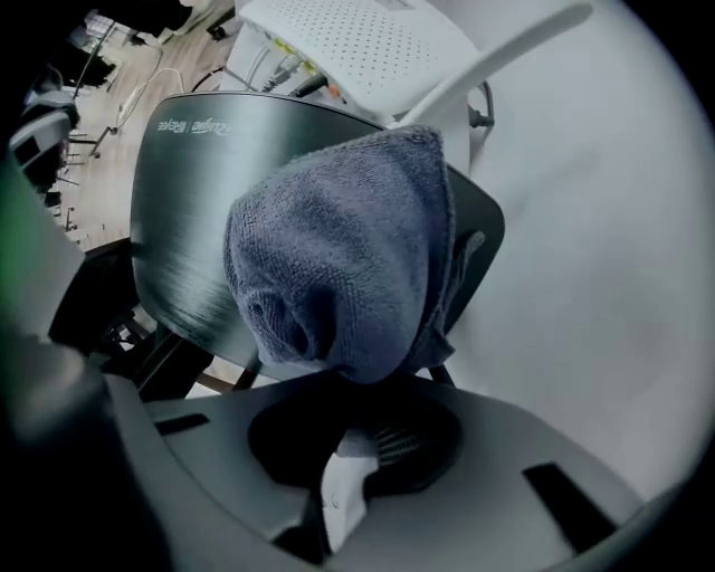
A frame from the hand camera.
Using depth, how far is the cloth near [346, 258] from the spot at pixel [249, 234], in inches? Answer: 1.8 inches
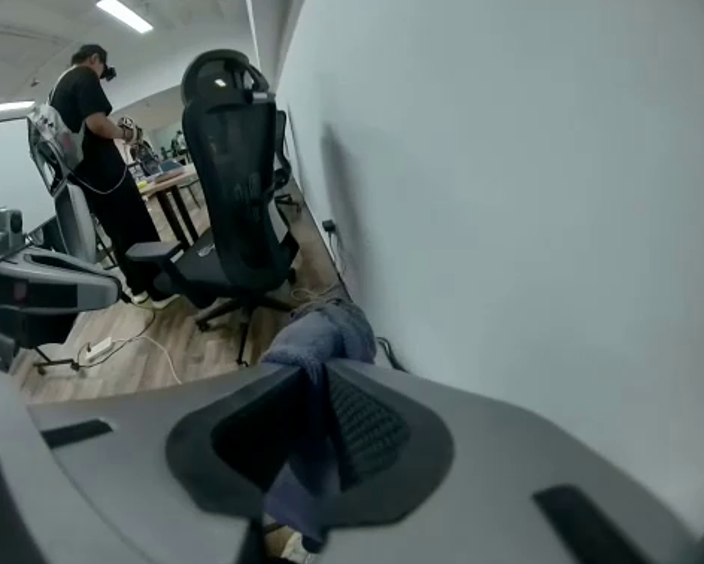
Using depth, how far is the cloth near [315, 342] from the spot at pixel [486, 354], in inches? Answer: 11.0 inches
